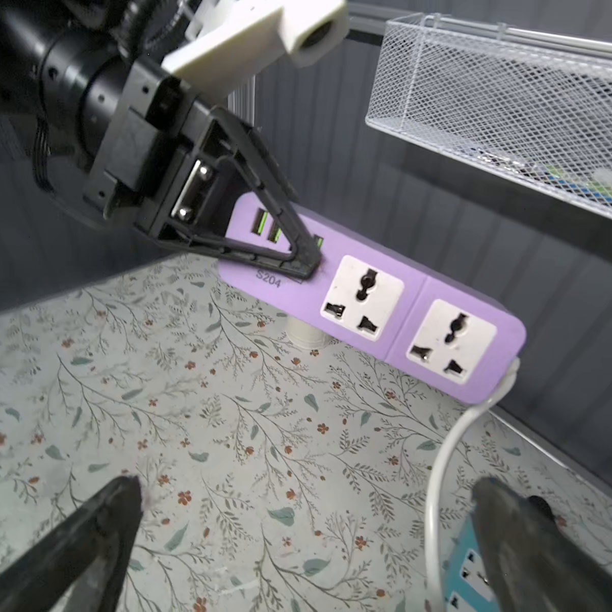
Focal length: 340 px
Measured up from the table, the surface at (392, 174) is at 253 mm.
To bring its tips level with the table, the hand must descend 352 mm.
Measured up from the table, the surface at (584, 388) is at 98 mm.
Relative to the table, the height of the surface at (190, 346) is 0 mm.
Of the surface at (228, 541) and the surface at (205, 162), the surface at (228, 541) is lower.
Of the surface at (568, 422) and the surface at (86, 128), the surface at (86, 128) is higher.
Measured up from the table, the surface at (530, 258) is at 227 mm.
